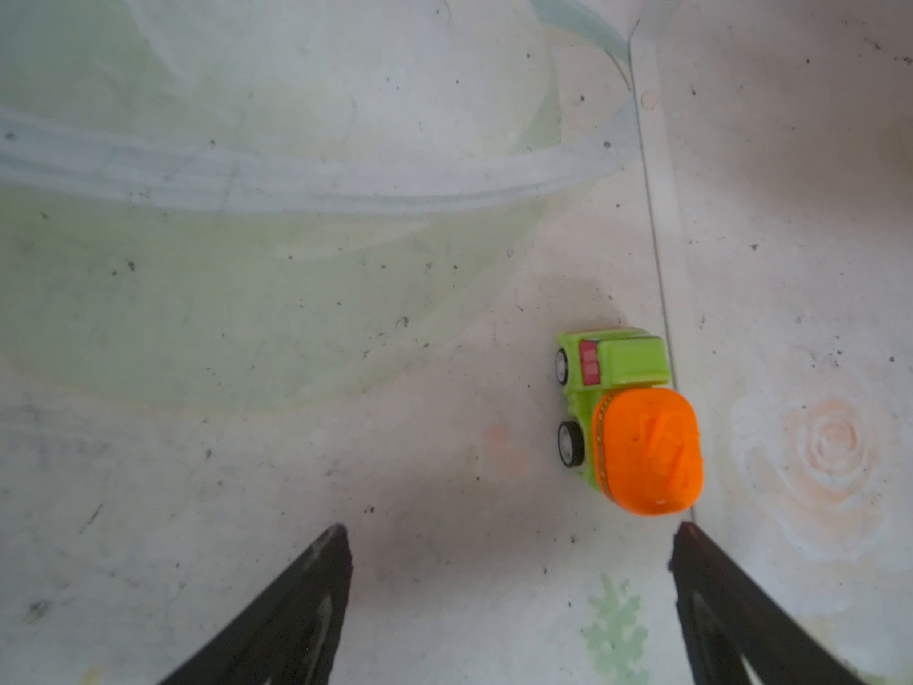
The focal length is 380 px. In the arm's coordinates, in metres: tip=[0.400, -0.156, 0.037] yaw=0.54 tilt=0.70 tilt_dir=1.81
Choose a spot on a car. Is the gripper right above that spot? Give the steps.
Car: at (632, 429)
Where the gripper would land: (492, 526)
Error right in the image ≈ 0.030 m
Error up in the image ≈ 0.027 m
Image right, in the arm's axes = (cos(yaw), sin(yaw)) = (cos(0.54), sin(0.54)) = (0.858, 0.514)
Image up, in the arm's axes = (-sin(yaw), cos(yaw)) = (-0.514, 0.858)
Move = error right × image right + error up × image up = 0.030 × (0.858, 0.514) + 0.027 × (-0.514, 0.858) = (0.012, 0.039) m
New position = tip + move = (0.400, -0.156) + (0.012, 0.039) = (0.412, -0.117) m
Length of the move = √(0.012² + 0.039²) = 0.041 m
Lined up (within 0.02 m)? 0.041 ≥ 0.02, so no
